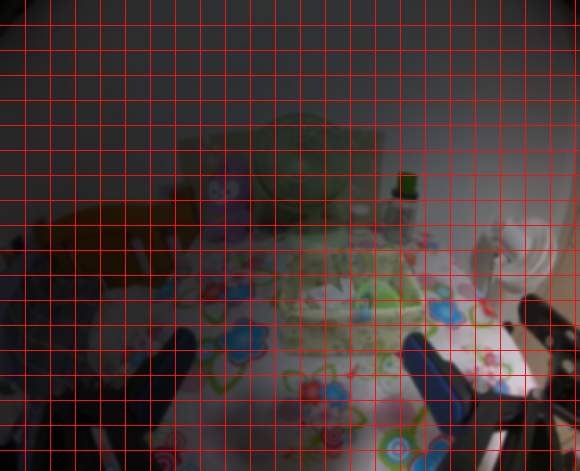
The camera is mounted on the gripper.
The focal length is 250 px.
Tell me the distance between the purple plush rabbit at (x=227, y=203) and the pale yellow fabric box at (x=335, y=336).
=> about 456 mm
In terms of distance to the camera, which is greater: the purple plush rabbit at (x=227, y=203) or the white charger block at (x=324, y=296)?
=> the purple plush rabbit
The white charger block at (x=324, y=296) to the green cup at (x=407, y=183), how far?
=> about 392 mm
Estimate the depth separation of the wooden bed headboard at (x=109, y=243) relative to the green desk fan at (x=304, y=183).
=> about 277 mm
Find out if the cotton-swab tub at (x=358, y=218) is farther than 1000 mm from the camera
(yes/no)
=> no
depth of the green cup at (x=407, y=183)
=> about 558 mm
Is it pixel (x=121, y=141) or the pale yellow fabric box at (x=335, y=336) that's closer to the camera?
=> the pale yellow fabric box at (x=335, y=336)
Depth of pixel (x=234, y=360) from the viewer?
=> about 335 mm
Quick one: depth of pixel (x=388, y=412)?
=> about 240 mm
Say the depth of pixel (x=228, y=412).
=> about 256 mm
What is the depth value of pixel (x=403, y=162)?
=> about 668 mm
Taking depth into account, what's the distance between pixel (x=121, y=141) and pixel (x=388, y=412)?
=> about 964 mm
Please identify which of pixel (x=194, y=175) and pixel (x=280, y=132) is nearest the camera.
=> pixel (x=280, y=132)
